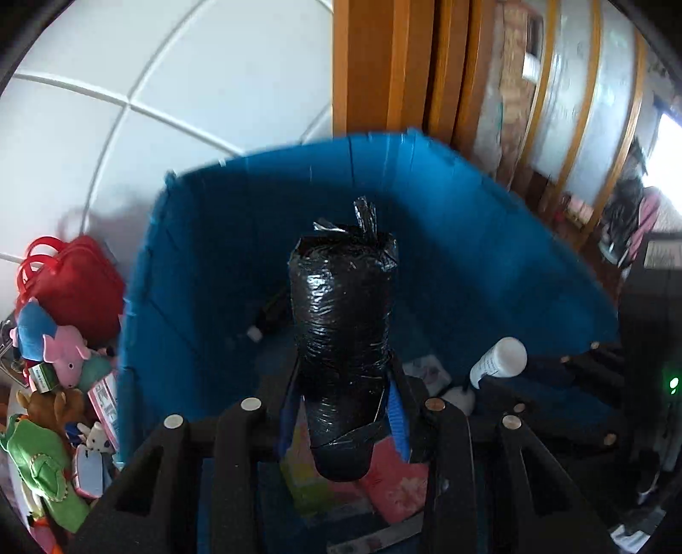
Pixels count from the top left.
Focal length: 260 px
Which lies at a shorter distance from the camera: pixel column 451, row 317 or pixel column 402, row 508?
Pixel column 402, row 508.
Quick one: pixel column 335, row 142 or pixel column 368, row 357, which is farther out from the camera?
Pixel column 335, row 142.
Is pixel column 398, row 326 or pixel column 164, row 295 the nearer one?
Pixel column 164, row 295.
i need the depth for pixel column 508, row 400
Roughly 4.5in.
